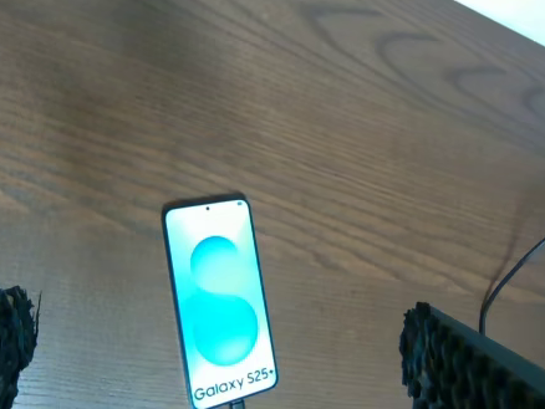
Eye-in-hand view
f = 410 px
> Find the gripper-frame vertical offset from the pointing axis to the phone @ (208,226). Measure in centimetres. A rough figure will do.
Down by 10 centimeters.
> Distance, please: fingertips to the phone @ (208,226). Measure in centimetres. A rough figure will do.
23 centimeters.
